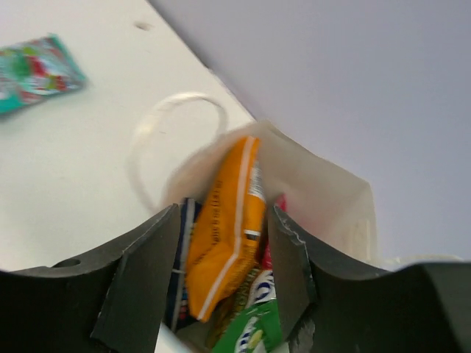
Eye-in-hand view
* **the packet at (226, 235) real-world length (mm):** 167
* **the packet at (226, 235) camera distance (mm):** 265
